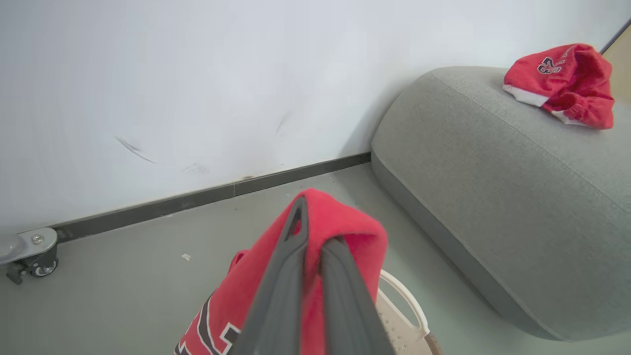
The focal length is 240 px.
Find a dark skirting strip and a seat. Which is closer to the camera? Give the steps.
Dark skirting strip: at (247, 187), depth ≈ 54.7 cm
Seat: at (493, 172), depth ≈ 40.3 cm
Compare the depths: 40.3 < 54.7
Answer: seat
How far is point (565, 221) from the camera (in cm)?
33.7
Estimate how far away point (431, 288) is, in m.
0.501
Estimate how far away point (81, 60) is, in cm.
25.3
